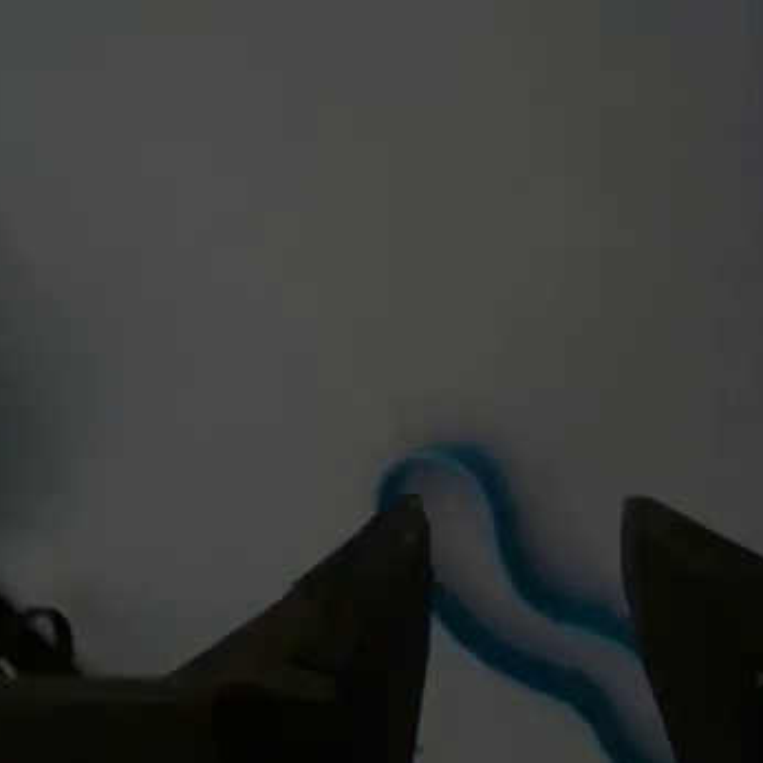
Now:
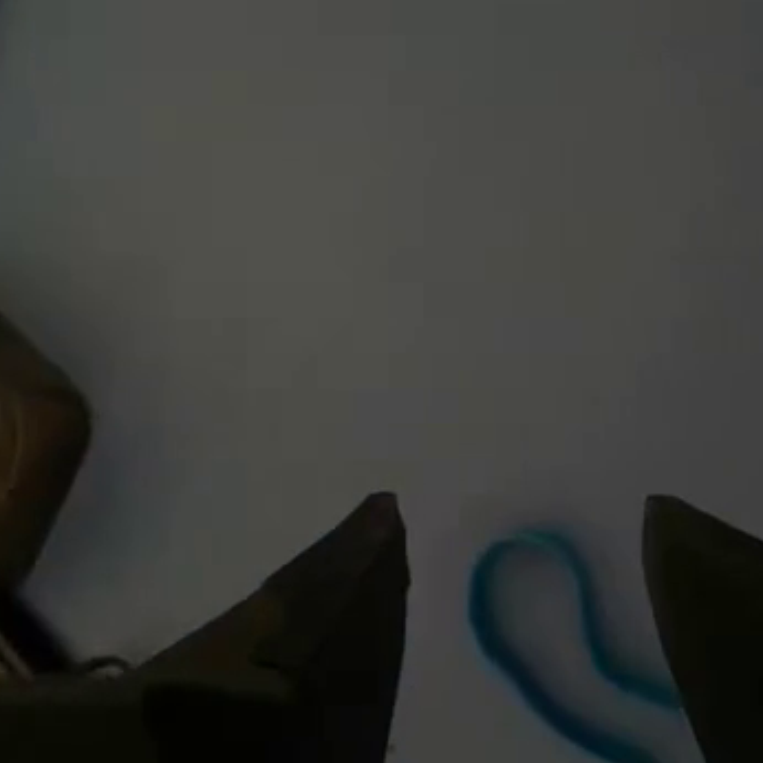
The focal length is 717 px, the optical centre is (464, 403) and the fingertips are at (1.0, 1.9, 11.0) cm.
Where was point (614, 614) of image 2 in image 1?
[534, 537]
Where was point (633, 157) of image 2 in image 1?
out of view
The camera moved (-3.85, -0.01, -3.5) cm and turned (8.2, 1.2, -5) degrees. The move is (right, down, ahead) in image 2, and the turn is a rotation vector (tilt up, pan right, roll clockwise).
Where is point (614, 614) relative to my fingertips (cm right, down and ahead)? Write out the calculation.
Same point in image 1: (534, 537)
Lens distortion: small
With the camera's turn undone = (534, 537) rotated by (-8.2, -1.2, 5) degrees = (504, 652)
Disparity in x = 504 - 614 = -110 px
Pixels from centre = 504 - 464 = 40 px
Depth = (focal length * move right - pixels from centre * move ahead) / disparity = (717 * (-3.85) - 40 * (-3.5)) / (-110) = (-2760.45 - (-140)) / (-110) = -2620.45 / (-110) = 23.8 cm
Right of the camera = (x - centre x) * depth / focal length = (614 - 464) * 23.8 / 717 = 5.0 cm
Down from the camera = (y - centre y) * depth / focal length = (614 - 403) * 23.8 / 717 = 7.0 cm
Offset = (right, down, depth) - fingertips = (5.0, 7.0, 23.8) - (1.0, 1.9, 11.0) = (4.0, 5.1, 12.8) cm
Would the fingertips close on that exact spot? no
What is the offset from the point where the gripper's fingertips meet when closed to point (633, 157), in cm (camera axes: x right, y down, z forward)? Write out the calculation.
Same point in image 1: out of view, so can't triangulate
Depth ≈ 23.4 cm
Right of the camera = (x - centre x) * depth / focal length = (633 - 464) * 23.4 / 717 = 5.5 cm
Down from the camera = (y - centre y) * depth / focal length = (157 - 403) * 23.4 / 717 = -8.0 cm
Offset = (right, down, depth) - fingertips = (5.5, -8.0, 23.4) - (1.0, 1.9, 11.0) = (4.5, -9.9, 12.4) cm
Would the fingertips close on that exact spot? no
